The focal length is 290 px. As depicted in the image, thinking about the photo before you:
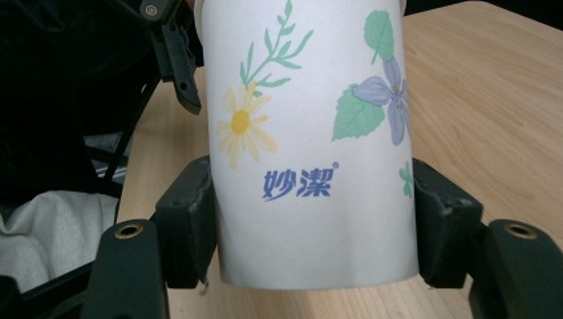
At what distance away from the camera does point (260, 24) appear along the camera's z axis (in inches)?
2.66

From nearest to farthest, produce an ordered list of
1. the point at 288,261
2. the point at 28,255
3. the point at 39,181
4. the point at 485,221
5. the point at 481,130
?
1. the point at 288,261
2. the point at 485,221
3. the point at 28,255
4. the point at 481,130
5. the point at 39,181

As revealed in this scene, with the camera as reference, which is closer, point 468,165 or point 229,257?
point 229,257

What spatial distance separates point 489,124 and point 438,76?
9.9cm

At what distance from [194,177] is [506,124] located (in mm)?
329

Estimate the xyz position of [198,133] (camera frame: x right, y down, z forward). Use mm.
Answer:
(-100, -31, 352)

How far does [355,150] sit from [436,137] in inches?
10.43

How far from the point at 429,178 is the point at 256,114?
0.168 feet

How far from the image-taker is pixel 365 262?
0.066 meters

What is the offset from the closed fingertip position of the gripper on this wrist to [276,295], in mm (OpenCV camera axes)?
(-12, 91, 94)

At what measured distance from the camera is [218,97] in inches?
2.94

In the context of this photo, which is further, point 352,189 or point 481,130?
point 481,130

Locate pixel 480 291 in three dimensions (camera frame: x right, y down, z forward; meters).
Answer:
(0.046, 0.031, 0.066)

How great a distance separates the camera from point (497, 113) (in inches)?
11.89

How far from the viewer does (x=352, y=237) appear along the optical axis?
0.066 m

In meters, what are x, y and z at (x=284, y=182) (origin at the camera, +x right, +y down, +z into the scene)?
(0.001, 0.005, 0.067)

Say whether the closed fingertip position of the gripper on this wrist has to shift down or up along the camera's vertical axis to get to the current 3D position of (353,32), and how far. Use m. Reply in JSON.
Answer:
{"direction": "up", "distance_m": 0.036}

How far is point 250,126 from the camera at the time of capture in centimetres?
6.9

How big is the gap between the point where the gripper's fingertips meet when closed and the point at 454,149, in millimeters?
228

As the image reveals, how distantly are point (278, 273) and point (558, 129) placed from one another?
34.3cm

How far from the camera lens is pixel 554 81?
1.065 feet

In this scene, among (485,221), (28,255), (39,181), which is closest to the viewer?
(485,221)

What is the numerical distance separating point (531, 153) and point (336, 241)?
0.291 metres

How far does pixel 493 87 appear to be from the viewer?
33.3 cm

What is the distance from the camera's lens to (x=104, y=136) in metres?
1.352

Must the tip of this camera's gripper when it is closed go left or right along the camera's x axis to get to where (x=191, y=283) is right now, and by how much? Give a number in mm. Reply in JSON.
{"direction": "left", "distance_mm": 30}
